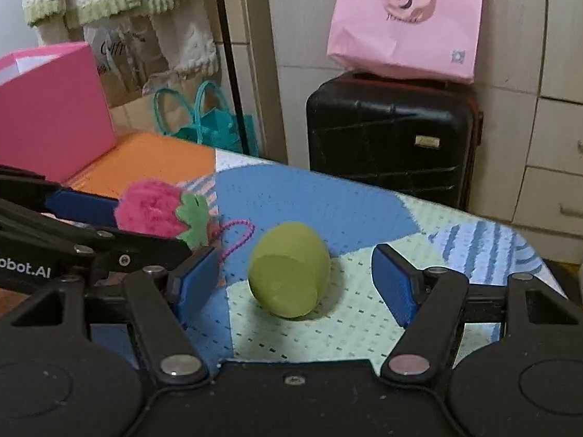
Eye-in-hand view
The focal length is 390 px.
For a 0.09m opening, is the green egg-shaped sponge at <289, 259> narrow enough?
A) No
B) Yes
B)
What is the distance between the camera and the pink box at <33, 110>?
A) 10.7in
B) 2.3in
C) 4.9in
A)
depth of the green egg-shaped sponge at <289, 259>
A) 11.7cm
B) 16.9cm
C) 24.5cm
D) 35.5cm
B)
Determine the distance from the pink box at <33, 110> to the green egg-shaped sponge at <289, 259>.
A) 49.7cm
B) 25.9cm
B)
